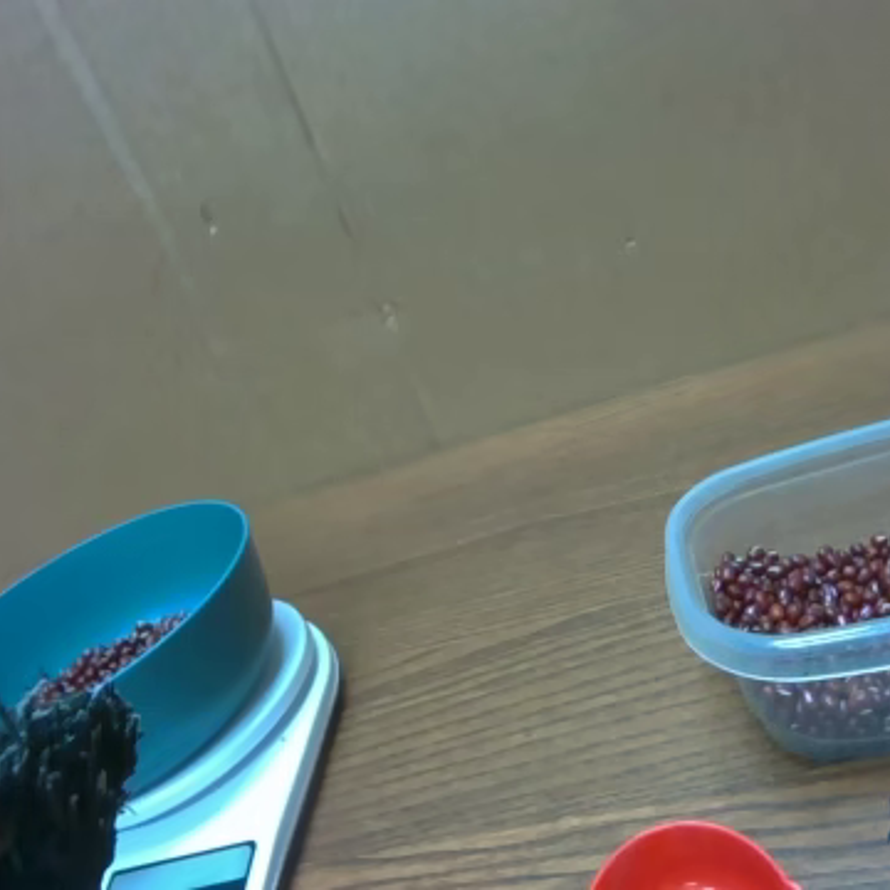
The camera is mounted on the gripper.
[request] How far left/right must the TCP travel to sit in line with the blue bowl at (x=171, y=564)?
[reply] 20.1 centimeters to the left.
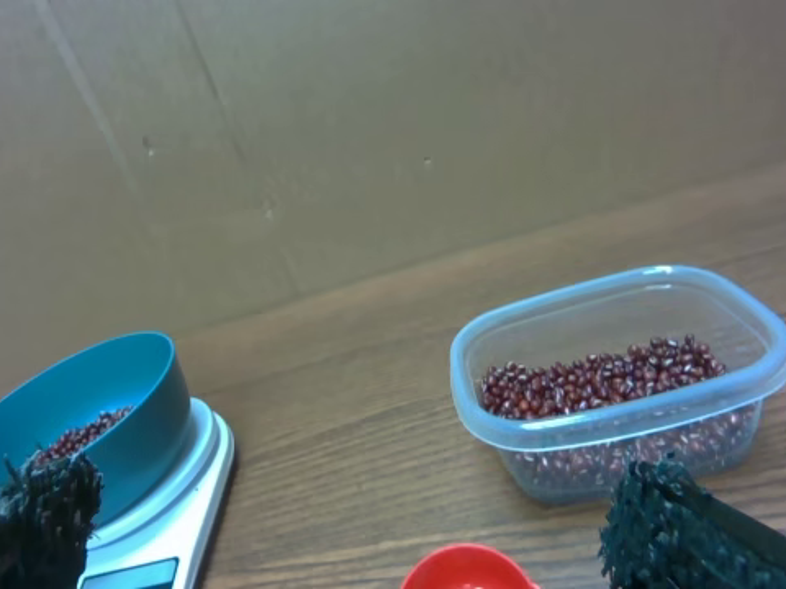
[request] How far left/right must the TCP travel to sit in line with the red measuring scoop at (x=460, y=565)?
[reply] 4.6 centimeters to the right.
